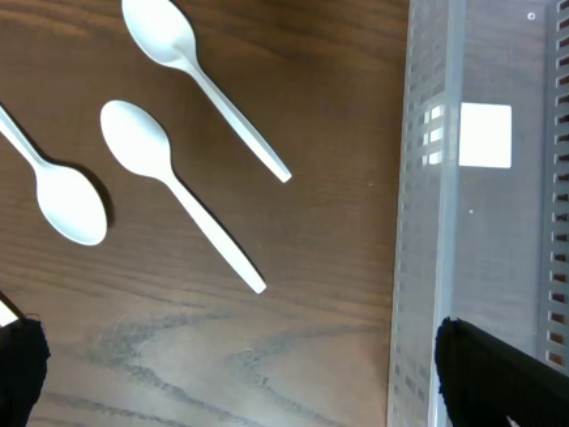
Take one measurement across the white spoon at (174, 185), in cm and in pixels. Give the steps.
Actual size ≈ 16.9 cm
Endpoints: (106, 105), (264, 289)
Size in the image = √((264 − 106)² + (289 − 105)²) = 243 px
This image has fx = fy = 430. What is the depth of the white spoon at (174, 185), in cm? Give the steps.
Distance from the camera = focal length × actual size / size in the image = 430 × 16.9 / 243 = 29.9 cm
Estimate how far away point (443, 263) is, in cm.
21.0
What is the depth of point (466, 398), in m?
0.083
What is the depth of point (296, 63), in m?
0.301
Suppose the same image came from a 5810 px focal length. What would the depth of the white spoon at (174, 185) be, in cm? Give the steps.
Distance from the camera = focal length × actual size / size in the image = 5810 × 16.9 / 243 = 404.1 cm
